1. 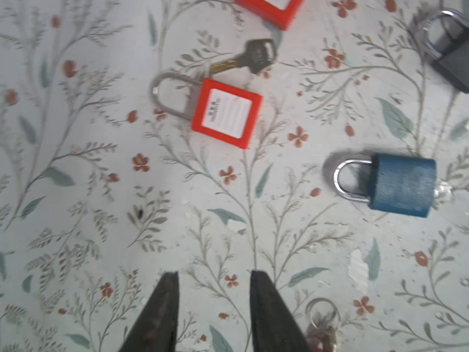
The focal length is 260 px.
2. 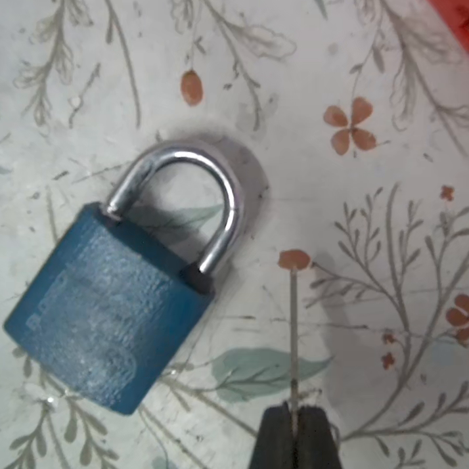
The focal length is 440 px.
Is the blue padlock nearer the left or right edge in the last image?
left

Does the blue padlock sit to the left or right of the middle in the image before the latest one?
right

